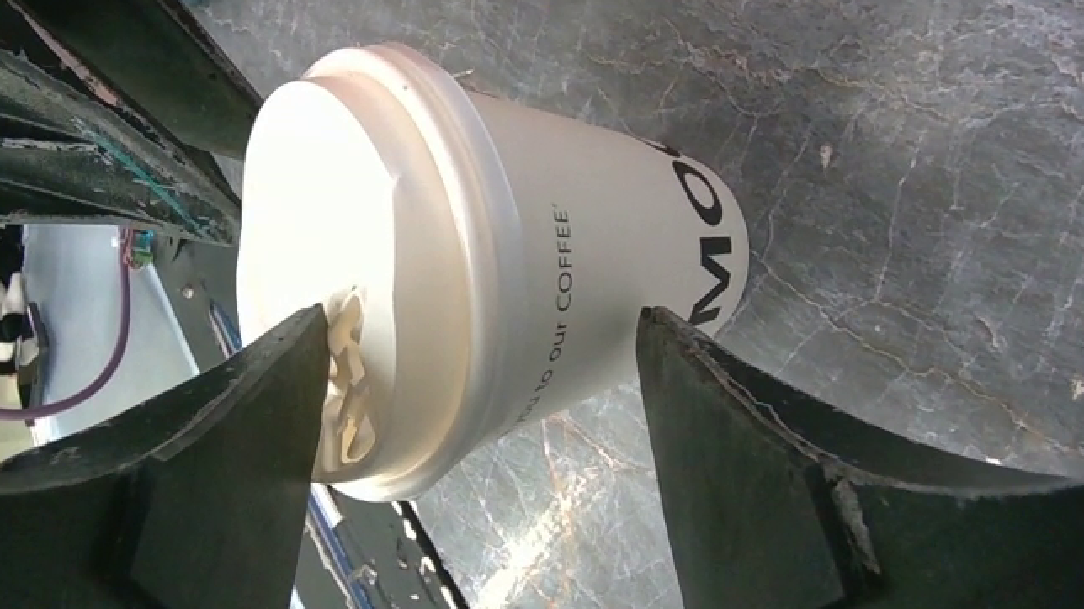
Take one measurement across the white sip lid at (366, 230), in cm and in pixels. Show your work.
Actual span ≈ 8.0 cm
Edge pixels: (366, 49), (366, 498)
Apparent span = 498 − 49 = 449 px
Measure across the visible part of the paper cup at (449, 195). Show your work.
Actual span ≈ 7.7 cm
Edge pixels: (371, 48), (562, 407)
Apparent span = √((562 − 371)² + (407 − 48)²) = 407 px
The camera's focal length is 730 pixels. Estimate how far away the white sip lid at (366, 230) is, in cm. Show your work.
Distance from the camera = focal length × actual span ÷ apparent span = 730 × 8.0 ÷ 449 = 13.0 cm
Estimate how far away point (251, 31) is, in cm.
41.6
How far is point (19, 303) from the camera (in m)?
0.859
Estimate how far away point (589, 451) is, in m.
0.245
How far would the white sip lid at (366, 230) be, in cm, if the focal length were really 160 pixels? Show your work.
Distance from the camera = focal length × actual span ÷ apparent span = 160 × 8.0 ÷ 449 = 2.9 cm
